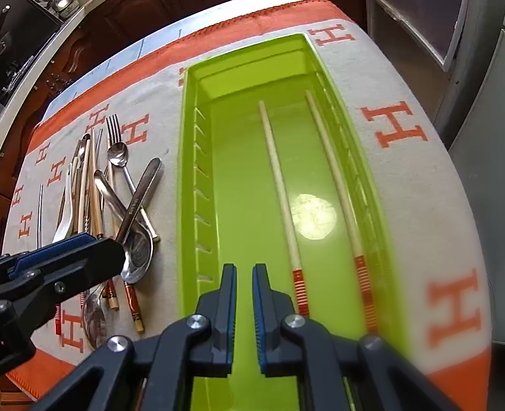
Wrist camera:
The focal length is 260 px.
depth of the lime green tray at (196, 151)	7.6 inches
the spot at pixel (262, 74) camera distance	9.0 inches
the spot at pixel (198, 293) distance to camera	5.9 inches
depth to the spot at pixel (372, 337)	2.6 inches
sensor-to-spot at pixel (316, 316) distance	5.9 inches
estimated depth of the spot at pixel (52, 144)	14.0 inches
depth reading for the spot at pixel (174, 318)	7.0 inches
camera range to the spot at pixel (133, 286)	7.7 inches
